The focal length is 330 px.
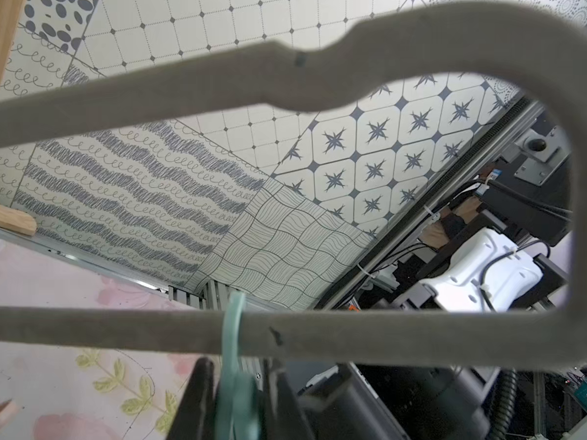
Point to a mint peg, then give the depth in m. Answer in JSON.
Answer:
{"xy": [236, 406], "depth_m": 0.074}

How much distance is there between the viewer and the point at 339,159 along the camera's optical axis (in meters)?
0.627

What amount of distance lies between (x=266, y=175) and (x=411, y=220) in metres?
0.341

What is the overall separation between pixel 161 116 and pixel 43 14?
46.4 centimetres

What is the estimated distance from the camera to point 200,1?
1.320 ft

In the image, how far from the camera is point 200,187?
0.566 metres

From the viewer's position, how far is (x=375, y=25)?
0.184ft

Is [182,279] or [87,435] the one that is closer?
[87,435]

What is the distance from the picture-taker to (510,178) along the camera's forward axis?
72.9cm

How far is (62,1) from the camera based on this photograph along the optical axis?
1.150ft

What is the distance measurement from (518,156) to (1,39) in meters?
0.858

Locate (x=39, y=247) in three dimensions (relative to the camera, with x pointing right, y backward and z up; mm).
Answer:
(-406, -471, -42)

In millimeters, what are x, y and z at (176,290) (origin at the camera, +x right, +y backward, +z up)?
(-236, -637, -130)

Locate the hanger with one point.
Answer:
(128, 99)

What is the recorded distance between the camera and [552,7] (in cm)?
58.9

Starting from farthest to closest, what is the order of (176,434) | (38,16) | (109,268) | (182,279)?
(182,279) → (109,268) → (38,16) → (176,434)

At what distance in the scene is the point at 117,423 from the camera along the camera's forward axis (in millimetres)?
391

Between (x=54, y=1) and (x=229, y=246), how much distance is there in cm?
47.5
